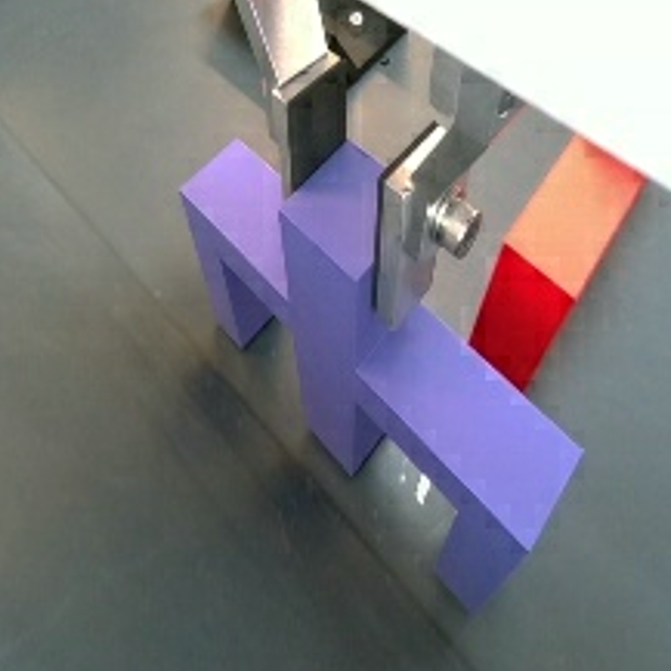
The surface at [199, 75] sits 331mm from the camera.
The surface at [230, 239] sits 174mm from the camera.
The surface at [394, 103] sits 318mm from the camera.
